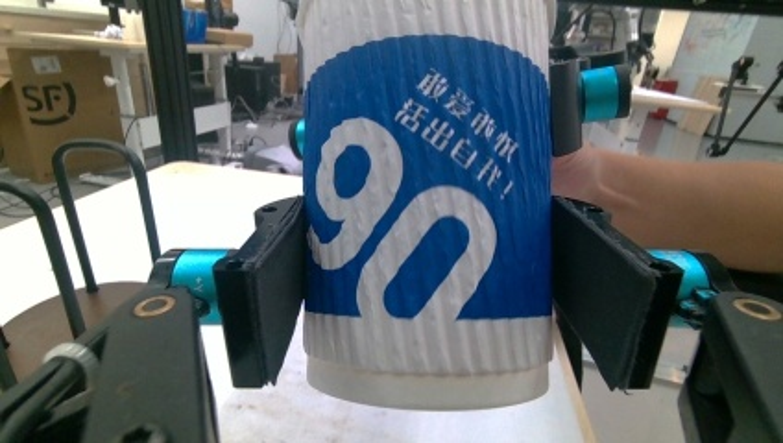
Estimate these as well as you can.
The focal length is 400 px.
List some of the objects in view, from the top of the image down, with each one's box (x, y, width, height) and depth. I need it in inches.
brown cardboard box: [205, 28, 48, 20]; 91.5 in
brown cardboard box: [0, 48, 124, 135]; 81.1 in
brown cardboard box: [273, 54, 26, 42]; 193.2 in

